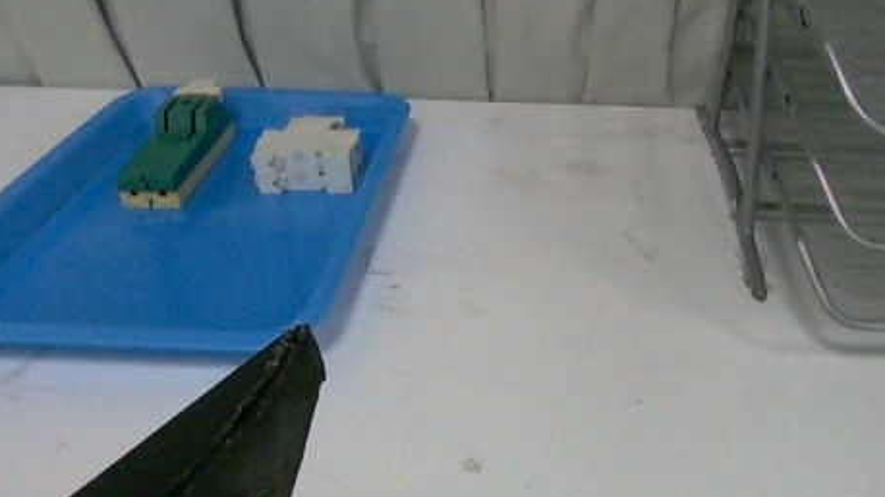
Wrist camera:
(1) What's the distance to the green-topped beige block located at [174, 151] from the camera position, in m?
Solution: Looks like 0.607 metres.
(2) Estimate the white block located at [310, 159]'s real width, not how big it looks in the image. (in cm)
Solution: Approximately 8.4 centimetres.
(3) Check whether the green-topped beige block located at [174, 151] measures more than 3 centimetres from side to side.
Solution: yep
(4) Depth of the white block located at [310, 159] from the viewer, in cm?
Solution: Approximately 59.5 centimetres.
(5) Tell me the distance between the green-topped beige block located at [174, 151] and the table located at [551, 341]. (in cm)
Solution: It's about 34.7 centimetres.
